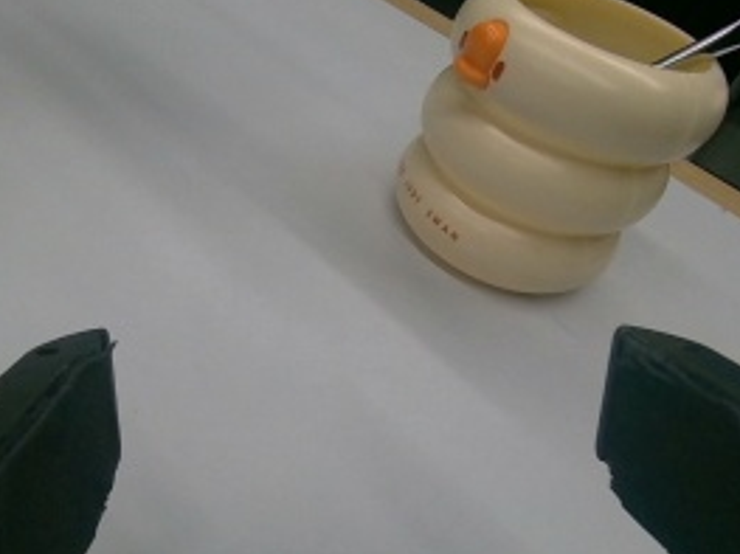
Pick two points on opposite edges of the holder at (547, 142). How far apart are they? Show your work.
True size ≈ 9.6 cm
Opposite edges: (431, 83), (659, 194)
Size in pixels = √((659 − 431)² + (194 − 83)²) = 254 px
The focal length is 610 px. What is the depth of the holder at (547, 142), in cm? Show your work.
Distance = focal length × true size ÷ size in pixels = 610 × 9.6 ÷ 254 = 23.1 cm
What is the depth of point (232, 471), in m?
0.18
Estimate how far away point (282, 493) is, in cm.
17.4
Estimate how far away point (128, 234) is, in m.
0.23
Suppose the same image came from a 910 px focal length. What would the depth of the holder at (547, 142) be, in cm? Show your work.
Distance = focal length × true size ÷ size in pixels = 910 × 9.6 ÷ 254 = 34.4 cm
